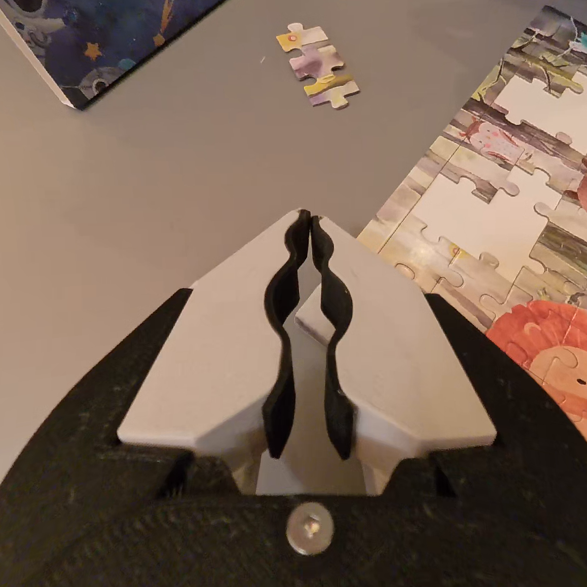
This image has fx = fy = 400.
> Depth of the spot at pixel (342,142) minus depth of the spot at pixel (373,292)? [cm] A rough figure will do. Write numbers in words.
Twelve centimetres
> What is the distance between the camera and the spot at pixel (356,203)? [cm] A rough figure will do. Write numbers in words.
Twenty centimetres
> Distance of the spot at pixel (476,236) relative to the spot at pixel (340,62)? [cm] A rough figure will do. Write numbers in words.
Thirteen centimetres
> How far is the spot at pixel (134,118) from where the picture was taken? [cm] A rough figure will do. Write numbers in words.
Twenty-one centimetres
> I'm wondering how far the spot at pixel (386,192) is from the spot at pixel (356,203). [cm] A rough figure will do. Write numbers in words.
Two centimetres
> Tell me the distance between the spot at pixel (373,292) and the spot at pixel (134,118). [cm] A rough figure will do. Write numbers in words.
Eighteen centimetres
